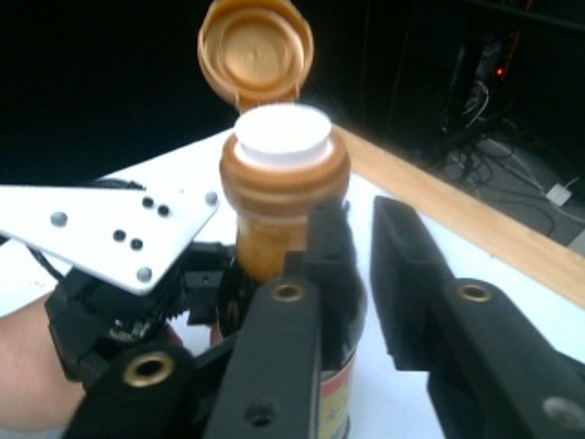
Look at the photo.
The camera sees the point at <373, 324> at a depth of 33.7 centimetres.
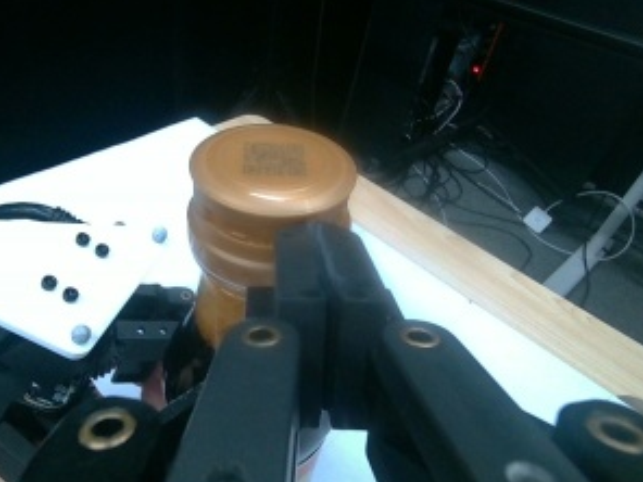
The camera sees the point at <87, 27> at a depth of 79.0 centimetres.
